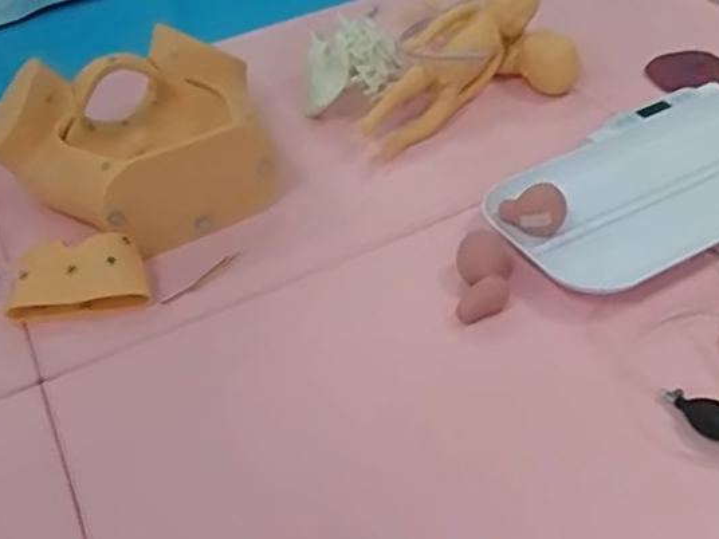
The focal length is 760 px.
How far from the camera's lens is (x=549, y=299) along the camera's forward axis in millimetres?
986

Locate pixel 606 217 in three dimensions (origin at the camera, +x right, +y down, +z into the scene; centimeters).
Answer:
(34.1, -7.1, 104.7)

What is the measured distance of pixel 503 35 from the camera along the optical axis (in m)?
1.32

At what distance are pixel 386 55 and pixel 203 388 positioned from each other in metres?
0.68

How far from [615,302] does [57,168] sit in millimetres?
810

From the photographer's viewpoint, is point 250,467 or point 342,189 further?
point 342,189

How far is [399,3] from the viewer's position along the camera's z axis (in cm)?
166.0

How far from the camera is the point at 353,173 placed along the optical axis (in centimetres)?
121.8

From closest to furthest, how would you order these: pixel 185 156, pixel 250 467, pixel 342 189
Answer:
pixel 250 467 < pixel 185 156 < pixel 342 189

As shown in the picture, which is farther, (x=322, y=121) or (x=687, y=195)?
(x=322, y=121)

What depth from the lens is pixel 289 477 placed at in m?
0.93

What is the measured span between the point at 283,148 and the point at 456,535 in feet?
2.32

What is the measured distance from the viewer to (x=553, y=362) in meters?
0.92

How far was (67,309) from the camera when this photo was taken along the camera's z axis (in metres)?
1.00

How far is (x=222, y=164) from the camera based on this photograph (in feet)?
3.58

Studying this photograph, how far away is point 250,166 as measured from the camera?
1114mm

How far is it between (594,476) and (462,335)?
229 mm

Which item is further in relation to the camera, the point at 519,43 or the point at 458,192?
the point at 519,43

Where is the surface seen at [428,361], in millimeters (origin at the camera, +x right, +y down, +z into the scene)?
(87, 116, 963)

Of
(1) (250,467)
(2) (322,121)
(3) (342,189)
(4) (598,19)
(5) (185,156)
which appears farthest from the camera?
(4) (598,19)

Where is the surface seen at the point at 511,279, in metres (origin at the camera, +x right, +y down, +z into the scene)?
(0.204, 0.013, 1.021)

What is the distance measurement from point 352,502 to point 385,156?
57.6 centimetres

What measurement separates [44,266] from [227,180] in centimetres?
27.5
